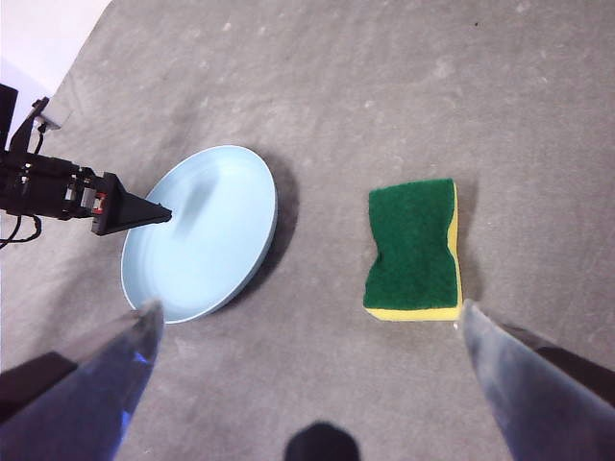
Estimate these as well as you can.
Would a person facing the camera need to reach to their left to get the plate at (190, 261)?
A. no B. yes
A. no
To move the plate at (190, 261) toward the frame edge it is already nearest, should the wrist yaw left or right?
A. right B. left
A. right
